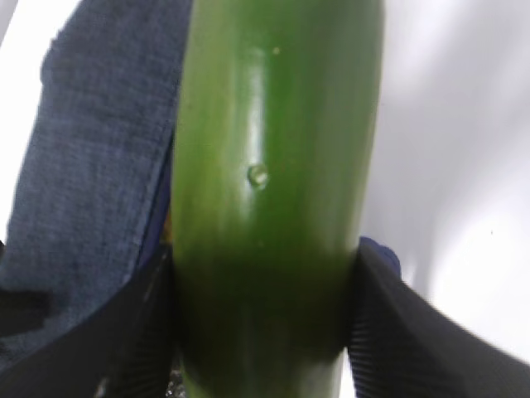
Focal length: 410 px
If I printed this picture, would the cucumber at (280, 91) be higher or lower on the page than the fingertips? In the picture, the cucumber at (280, 91) appears higher than the fingertips.
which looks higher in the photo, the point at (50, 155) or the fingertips The point at (50, 155) is higher in the photo.
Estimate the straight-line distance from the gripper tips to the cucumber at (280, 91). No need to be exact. Something like 6 centimetres.
